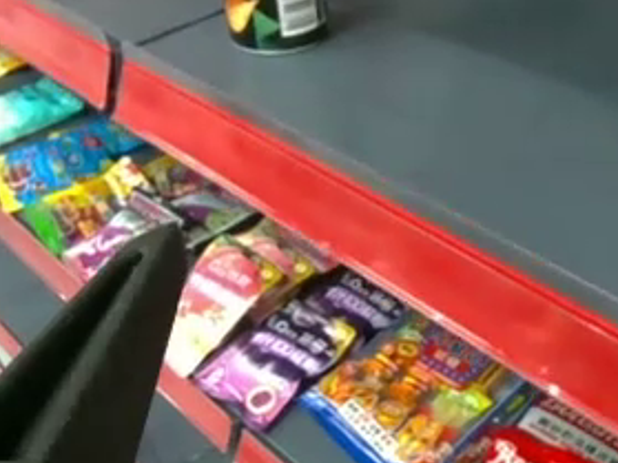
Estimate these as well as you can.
Q: How far back from the lens is point (100, 14)?
A: ~0.515 m
Q: How far back from the lens is point (503, 297)?
A: ~0.290 m
Q: How far back from the lens is the shelf @ (585, 142)?
A: ~0.354 m
Q: How far back from the lens is point (240, 282)?
A: ~0.846 m
Q: How far back from the lens is point (282, 388)?
A: ~0.750 m
Q: How far back from the lens is point (222, 249)?
A: ~0.891 m
Q: Next: depth of point (16, 260) minus depth of point (21, 109).
A: ~0.344 m
Q: how far away is point (21, 109) from the shelf @ (585, 142)
A: ~1.042 m
